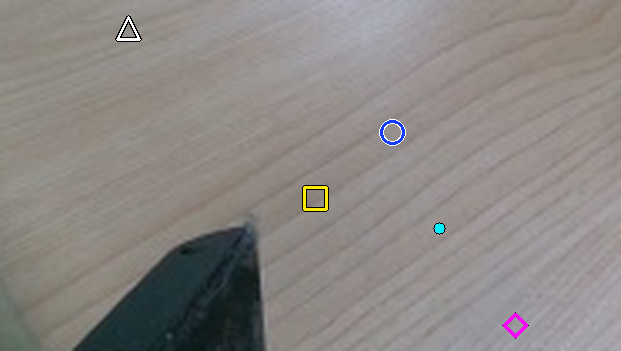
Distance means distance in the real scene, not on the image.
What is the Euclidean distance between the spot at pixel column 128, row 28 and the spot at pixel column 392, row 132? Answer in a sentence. It's about 10.8cm.
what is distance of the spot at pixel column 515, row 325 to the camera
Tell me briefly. Roughly 18.2cm from the viewpoint.
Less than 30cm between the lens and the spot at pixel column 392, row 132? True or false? True.
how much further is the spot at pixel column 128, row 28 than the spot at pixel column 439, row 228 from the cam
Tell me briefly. By about 7.2cm.
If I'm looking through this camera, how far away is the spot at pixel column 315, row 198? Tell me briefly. Roughly 21.7cm.
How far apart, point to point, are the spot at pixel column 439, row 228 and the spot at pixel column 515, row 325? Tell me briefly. About 3.7cm apart.
